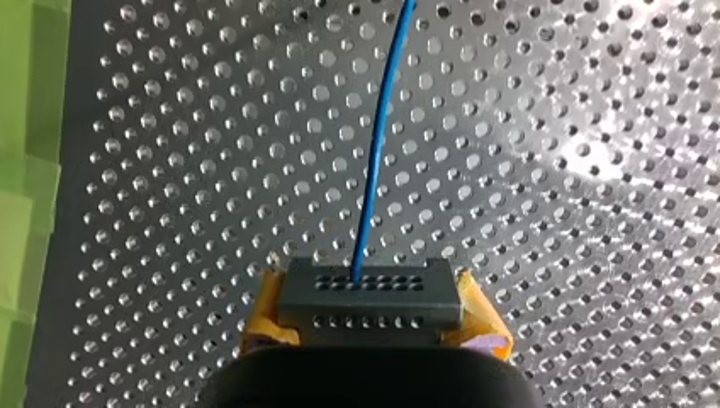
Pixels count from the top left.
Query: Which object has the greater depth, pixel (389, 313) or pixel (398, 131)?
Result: pixel (398, 131)
